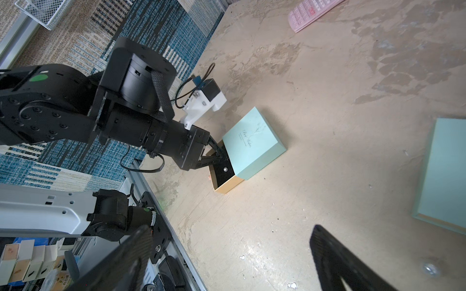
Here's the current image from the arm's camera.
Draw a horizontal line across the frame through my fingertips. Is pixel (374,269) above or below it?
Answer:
below
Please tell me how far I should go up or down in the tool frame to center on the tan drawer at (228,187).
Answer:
down: 126 millimetres
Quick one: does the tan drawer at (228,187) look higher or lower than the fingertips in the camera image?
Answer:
higher
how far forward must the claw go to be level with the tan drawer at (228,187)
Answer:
191 millimetres
